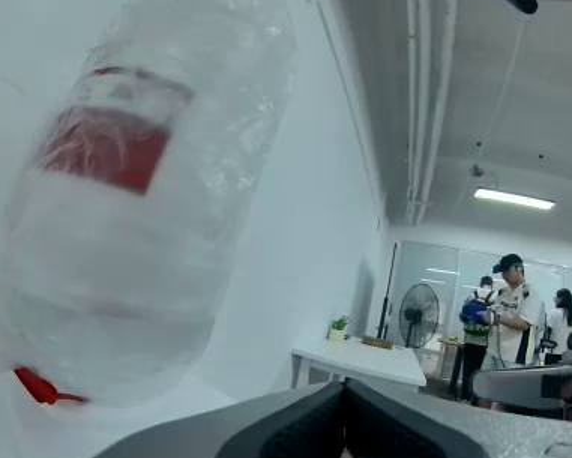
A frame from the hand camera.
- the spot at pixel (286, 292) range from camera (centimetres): 92.6
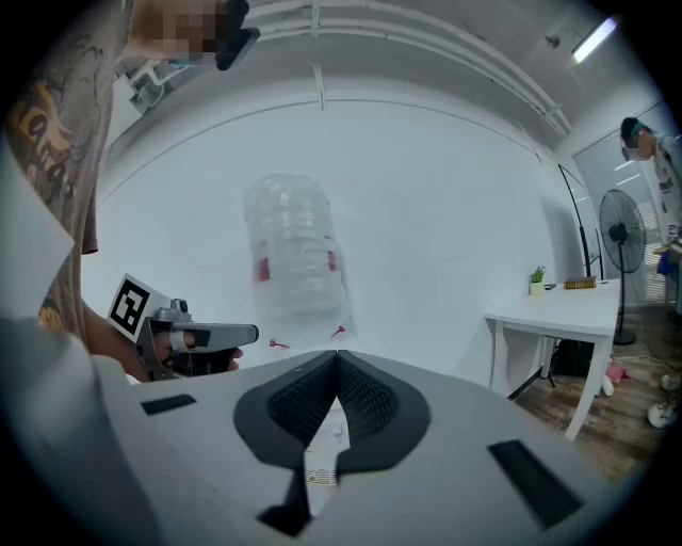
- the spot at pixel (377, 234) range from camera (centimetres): 68.5
